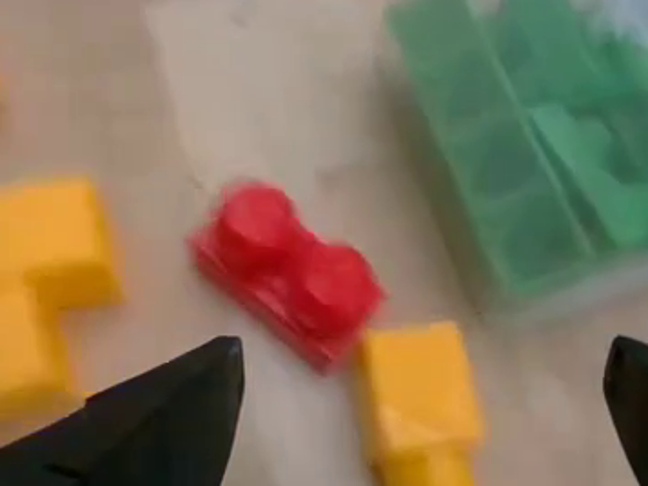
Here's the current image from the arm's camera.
<question>If the box drawn around the red block at (289, 276) is expanded until it covers the yellow block at (414, 403) too, which vertical edge of the box stays where it was, the right or left one?
A) right
B) left</question>
<answer>B) left</answer>
<question>If the picture loses rows of pixels from its top, does the yellow block at (414, 403) outlast the red block at (289, 276)?
A) no
B) yes</question>
<answer>B) yes</answer>
<question>Which would a vertical shutter slit moving right-to-left across the frame expose first, the yellow block at (414, 403) or the red block at (289, 276)?
A) the red block
B) the yellow block</question>
<answer>B) the yellow block</answer>
